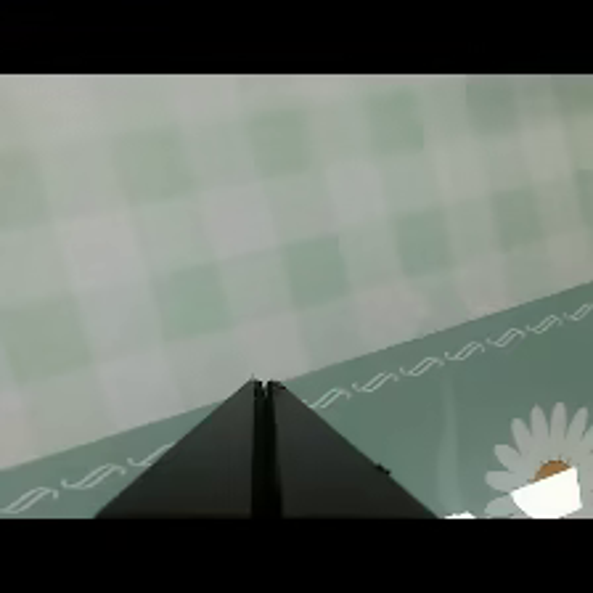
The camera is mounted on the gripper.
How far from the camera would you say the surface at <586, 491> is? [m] 0.454
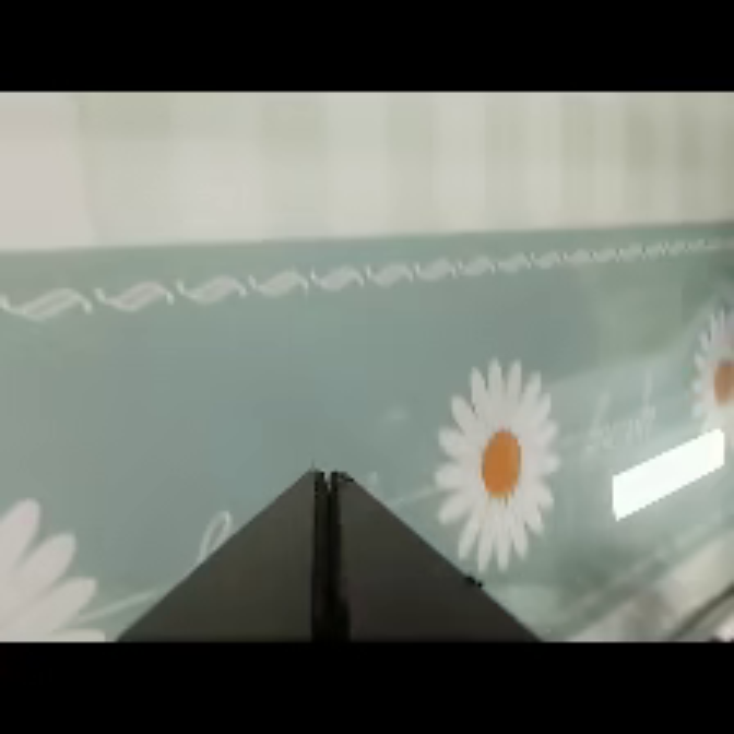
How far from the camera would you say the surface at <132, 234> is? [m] 0.296
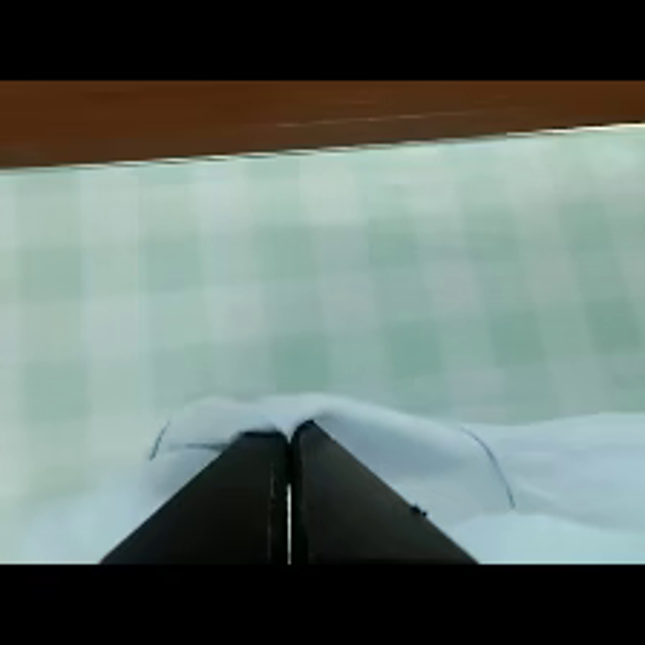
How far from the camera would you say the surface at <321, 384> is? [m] 0.446
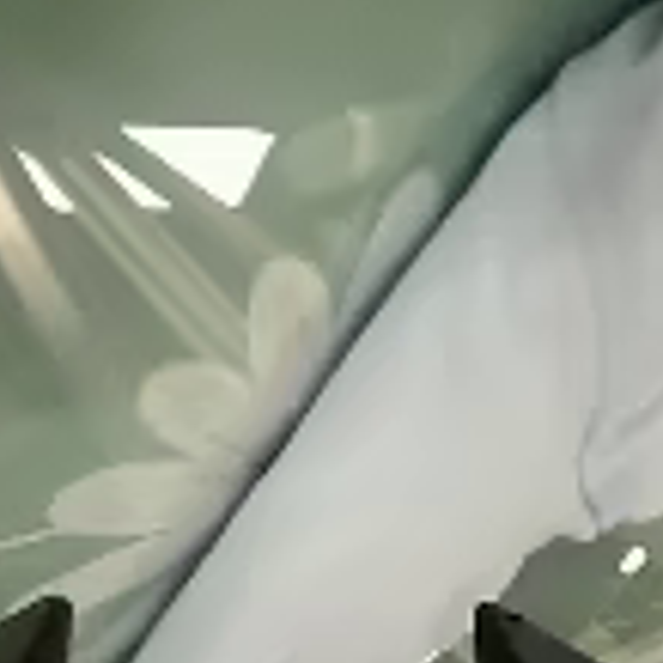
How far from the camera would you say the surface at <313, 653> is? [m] 0.298
